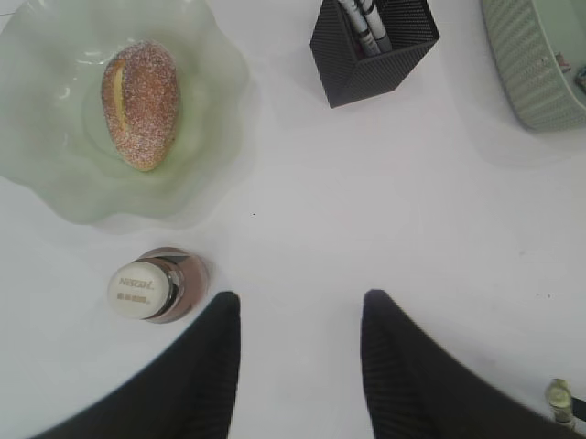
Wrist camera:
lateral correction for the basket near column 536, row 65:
21.4 centimeters right.
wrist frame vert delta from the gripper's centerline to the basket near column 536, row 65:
4.3 centimeters up.
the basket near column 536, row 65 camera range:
41.0 centimeters.
